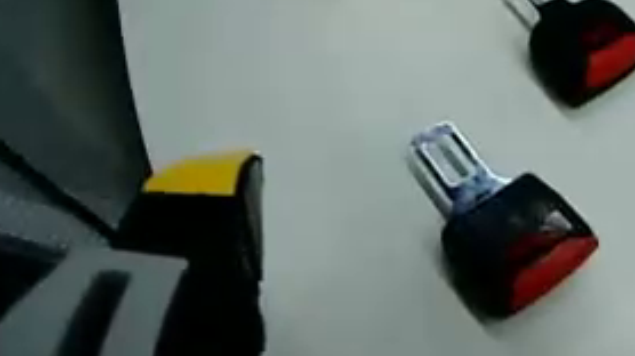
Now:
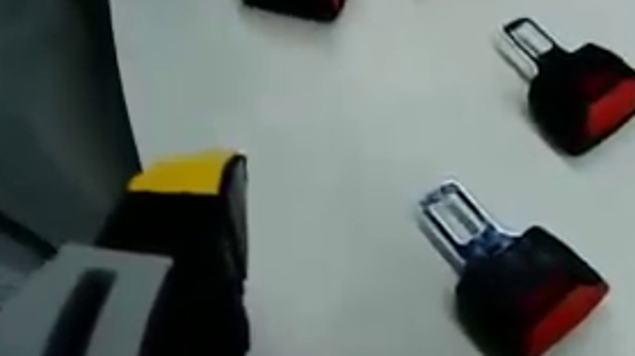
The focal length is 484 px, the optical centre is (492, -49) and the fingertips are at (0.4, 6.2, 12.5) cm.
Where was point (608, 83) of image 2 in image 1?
[610, 36]
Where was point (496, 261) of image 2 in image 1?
[485, 206]
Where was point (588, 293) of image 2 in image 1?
[577, 246]
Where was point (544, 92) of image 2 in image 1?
[545, 41]
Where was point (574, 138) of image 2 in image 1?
[572, 89]
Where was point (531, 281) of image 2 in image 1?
[520, 231]
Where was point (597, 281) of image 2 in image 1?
[587, 234]
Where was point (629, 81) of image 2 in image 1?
[631, 35]
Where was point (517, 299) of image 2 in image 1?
[504, 248]
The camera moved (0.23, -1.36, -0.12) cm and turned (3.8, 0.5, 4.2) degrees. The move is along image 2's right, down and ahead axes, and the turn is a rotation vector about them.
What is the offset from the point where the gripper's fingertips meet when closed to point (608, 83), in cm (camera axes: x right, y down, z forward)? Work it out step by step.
In image 1: (610, 36)
Lens distortion: too large to triangulate
Depth ≈ 23.4 cm
Right of the camera ≈ 5.9 cm
Down from the camera ≈ 6.7 cm
From the fingertips = (right, down, depth) - fingertips = (5.9, 6.7, 23.4) - (0.4, 6.2, 12.5) = (5.5, 0.5, 10.9) cm
Would the fingertips close on that exact spot? no
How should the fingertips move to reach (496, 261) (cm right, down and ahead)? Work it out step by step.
In image 1: (485, 206)
Lens distortion: too large to triangulate
Depth ≈ 16.4 cm
Right of the camera ≈ 0.2 cm
Down from the camera ≈ 12.3 cm
From the fingertips = (right, down, depth) - fingertips = (0.2, 12.3, 16.4) - (0.4, 6.2, 12.5) = (-0.2, 6.1, 3.9) cm
Would the fingertips close on that exact spot? no
